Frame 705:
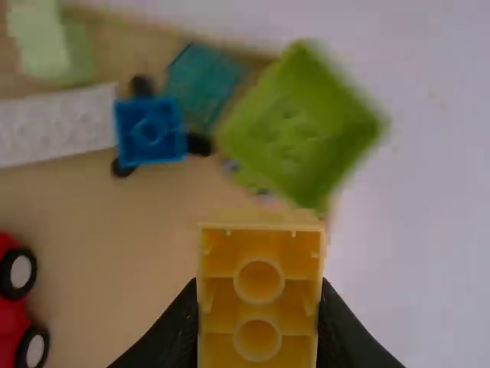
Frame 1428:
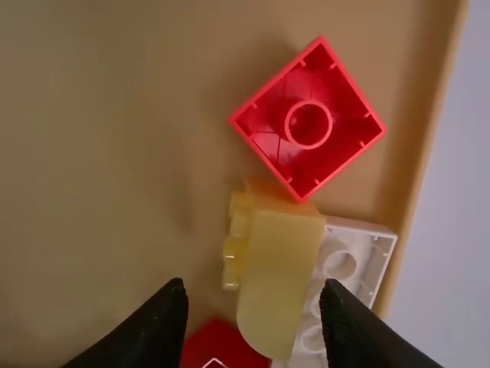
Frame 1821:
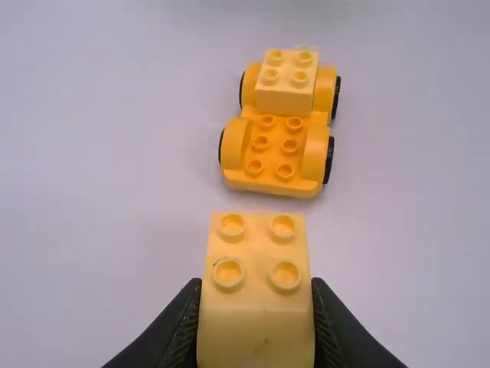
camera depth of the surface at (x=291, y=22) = 25.4 centimeters
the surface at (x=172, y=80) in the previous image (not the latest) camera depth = 9.4 centimeters
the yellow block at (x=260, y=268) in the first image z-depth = 7.5 centimeters
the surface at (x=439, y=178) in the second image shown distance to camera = 11.3 centimeters
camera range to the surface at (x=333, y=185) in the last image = 17.3 centimeters
